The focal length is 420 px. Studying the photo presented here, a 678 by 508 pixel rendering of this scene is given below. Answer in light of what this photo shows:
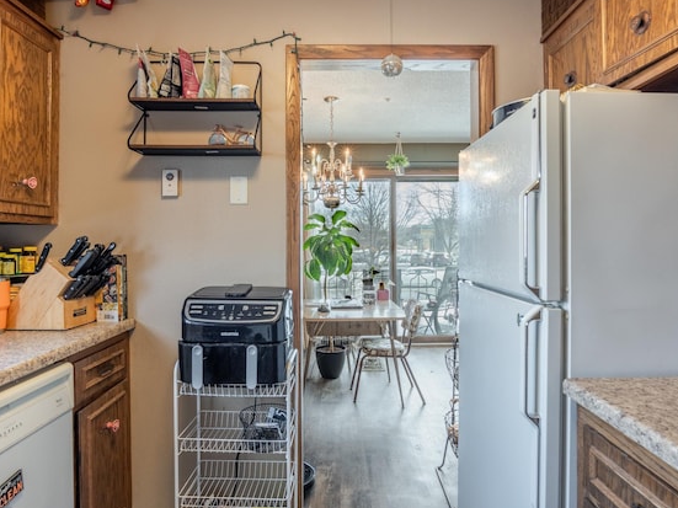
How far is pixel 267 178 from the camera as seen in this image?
1.89m

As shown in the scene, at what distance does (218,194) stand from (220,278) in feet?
1.24

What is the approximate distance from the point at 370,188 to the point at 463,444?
3.98 m

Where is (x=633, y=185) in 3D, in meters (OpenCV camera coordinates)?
(0.75, -0.18, 1.09)

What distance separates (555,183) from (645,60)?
56cm

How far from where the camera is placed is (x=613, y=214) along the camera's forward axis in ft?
3.54

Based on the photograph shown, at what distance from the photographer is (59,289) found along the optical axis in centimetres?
158

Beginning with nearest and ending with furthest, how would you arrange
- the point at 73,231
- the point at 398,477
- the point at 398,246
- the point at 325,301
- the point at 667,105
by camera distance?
1. the point at 667,105
2. the point at 73,231
3. the point at 398,477
4. the point at 325,301
5. the point at 398,246

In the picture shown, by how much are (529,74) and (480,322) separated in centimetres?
118

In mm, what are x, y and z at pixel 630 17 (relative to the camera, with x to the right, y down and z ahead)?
(899, -729, 1317)

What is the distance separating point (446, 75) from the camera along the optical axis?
3302 millimetres

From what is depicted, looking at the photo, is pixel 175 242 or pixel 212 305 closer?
pixel 212 305

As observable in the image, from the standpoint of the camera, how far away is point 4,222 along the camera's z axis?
5.23 ft

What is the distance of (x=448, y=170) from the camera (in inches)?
210

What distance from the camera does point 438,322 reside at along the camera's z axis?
5385mm

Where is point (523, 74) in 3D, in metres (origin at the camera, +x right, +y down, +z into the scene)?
(0.83, -0.81, 1.91)

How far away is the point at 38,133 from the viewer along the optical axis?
1.75m

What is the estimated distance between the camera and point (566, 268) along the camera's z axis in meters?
1.08

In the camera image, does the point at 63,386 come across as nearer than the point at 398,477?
Yes

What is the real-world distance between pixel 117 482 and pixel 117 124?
5.06ft

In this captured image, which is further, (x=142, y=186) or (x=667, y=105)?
(x=142, y=186)

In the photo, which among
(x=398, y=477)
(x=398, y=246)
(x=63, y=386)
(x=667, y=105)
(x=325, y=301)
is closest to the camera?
(x=667, y=105)

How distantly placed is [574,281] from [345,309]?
2.66m
